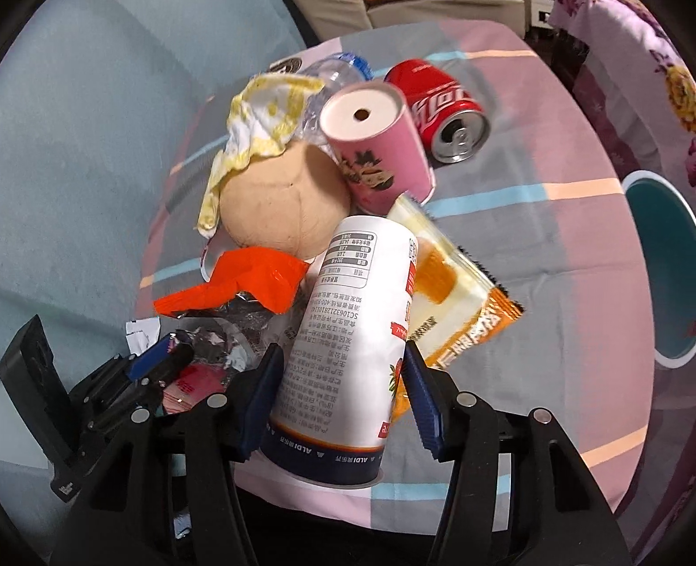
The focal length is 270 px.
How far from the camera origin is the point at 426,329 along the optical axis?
0.500 ft

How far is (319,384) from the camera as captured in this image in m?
0.092

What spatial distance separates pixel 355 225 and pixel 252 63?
0.743 meters

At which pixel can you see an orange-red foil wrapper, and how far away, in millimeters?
(245, 279), 140 millimeters

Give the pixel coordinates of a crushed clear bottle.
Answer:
(333,76)

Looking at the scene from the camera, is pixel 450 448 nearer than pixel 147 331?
Yes

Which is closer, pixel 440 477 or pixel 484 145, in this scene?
pixel 440 477

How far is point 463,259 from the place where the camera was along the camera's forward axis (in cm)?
15.6

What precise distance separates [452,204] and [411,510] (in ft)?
0.768

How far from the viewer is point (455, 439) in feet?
0.210

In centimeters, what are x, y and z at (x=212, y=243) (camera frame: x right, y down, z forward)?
(-13.0, -3.8, 23.7)

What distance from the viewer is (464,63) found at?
21.4 cm

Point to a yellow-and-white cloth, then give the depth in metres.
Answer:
(254, 125), 0.181 metres

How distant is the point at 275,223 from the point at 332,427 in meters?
0.129

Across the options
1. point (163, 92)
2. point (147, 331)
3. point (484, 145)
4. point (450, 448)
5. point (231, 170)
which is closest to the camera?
point (450, 448)

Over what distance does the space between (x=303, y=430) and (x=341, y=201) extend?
155 millimetres

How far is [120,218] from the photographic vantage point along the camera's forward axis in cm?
30.6

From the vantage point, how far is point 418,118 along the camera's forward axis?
17.1cm

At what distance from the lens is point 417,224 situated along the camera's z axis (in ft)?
0.543

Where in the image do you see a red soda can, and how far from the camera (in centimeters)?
[439, 116], 15.6 centimeters

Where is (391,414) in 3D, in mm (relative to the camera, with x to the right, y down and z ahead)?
(17, 52, 97)

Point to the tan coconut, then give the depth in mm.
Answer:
[283, 204], 166 mm

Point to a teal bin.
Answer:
[664,266]
